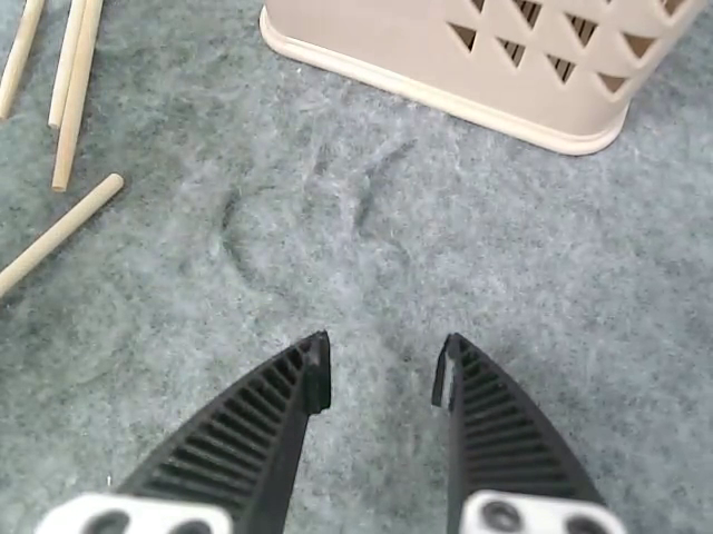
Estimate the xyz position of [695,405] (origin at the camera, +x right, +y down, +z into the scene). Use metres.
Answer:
(0.100, 0.042, 0.154)

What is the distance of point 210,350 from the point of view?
159mm

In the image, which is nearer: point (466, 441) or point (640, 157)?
point (466, 441)

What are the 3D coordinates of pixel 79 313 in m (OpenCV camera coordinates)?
(-0.094, 0.015, 0.163)

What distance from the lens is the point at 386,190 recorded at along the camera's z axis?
0.18m

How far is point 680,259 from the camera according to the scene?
16.9 cm

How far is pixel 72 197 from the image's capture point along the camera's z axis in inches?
6.97

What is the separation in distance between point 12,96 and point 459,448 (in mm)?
207

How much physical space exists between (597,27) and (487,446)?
0.12 m

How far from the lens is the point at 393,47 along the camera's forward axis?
0.574ft

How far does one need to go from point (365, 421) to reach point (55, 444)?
9.3 centimetres

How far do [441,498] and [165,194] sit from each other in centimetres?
13.5

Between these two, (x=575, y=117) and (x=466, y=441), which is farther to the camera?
(x=575, y=117)

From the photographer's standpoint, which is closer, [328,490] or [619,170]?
[328,490]

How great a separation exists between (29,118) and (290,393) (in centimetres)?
15.9

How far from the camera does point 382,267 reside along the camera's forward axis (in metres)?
0.17

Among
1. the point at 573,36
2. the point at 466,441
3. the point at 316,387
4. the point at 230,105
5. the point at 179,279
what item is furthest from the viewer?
the point at 230,105

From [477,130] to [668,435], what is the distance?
0.12 m

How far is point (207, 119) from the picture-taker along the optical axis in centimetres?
18.8

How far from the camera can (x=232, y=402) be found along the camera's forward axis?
102 mm

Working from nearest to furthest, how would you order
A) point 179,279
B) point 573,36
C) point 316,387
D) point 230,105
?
point 316,387 → point 573,36 → point 179,279 → point 230,105

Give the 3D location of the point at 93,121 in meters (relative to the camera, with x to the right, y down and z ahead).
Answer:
(-0.103, -0.055, 0.188)

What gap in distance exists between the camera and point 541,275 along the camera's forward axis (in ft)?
0.55
